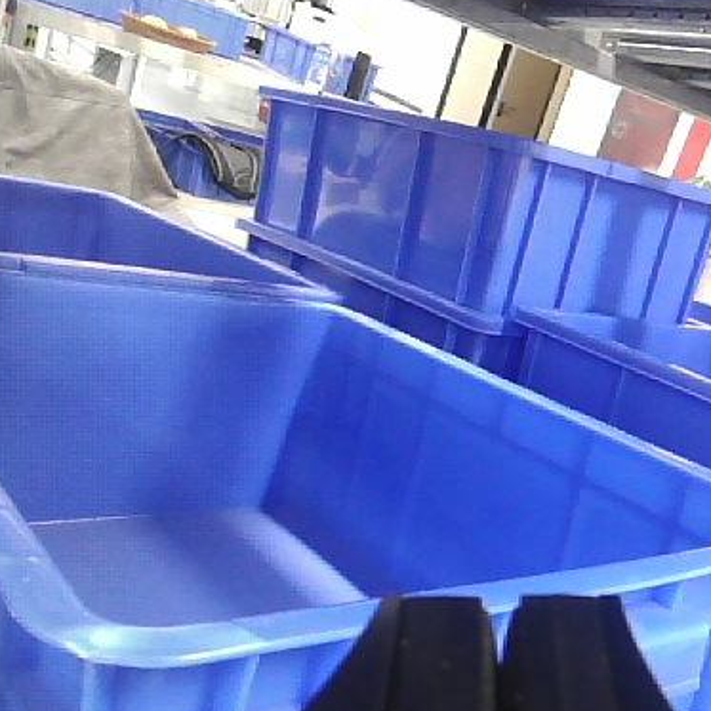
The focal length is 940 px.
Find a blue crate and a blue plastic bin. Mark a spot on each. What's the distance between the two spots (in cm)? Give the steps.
Blue crate: pixel (492, 220), depth: about 82.0 cm
Blue plastic bin: pixel (485, 342), depth: about 83.5 cm
Difference in the image plane: about 10.6 cm
Depth difference = 83.5 - 82.0 = 1.5 cm
Straight-line distance = sqrt(difference in the image plane^2 + depth difference^2) = sqrt(10.6^2 + 1.5^2) = 10.7 cm
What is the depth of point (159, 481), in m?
0.63
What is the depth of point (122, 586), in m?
0.54
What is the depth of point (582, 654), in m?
0.10
